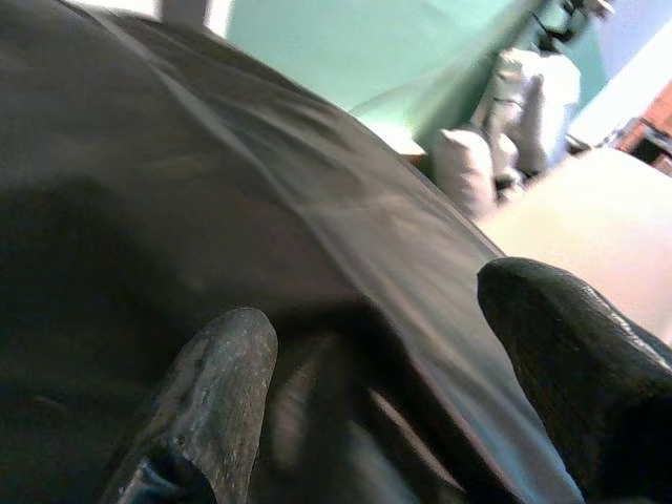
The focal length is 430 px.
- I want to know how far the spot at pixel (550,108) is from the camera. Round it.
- I'd estimate 95 cm.
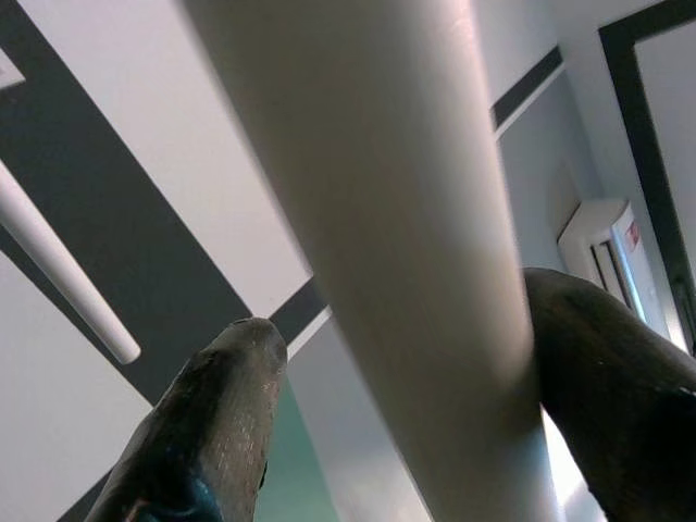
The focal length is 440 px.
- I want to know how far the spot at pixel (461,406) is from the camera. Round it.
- I'd estimate 8 cm.
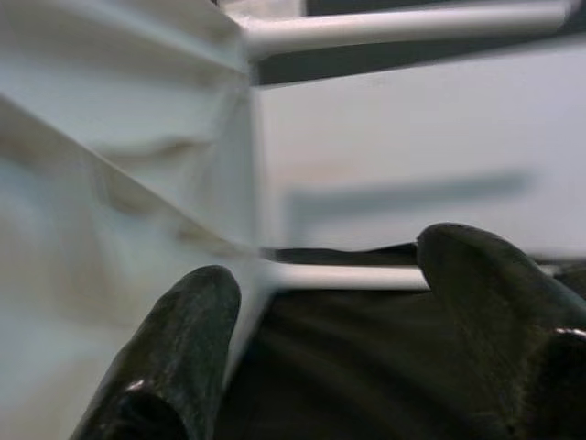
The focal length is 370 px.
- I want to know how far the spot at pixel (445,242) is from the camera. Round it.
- I'd estimate 9 cm.
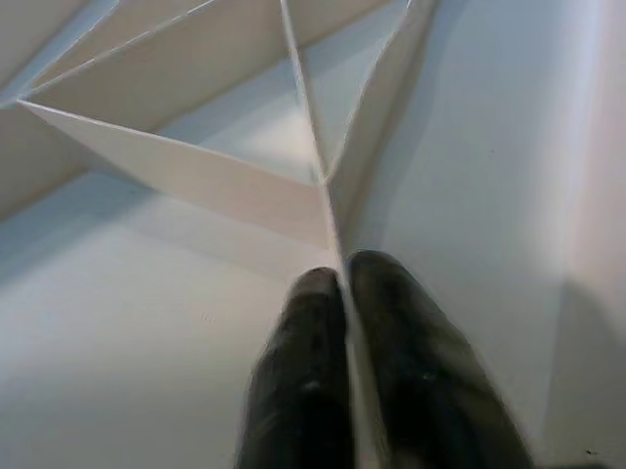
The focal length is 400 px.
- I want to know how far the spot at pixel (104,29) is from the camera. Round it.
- I'd estimate 15 cm.
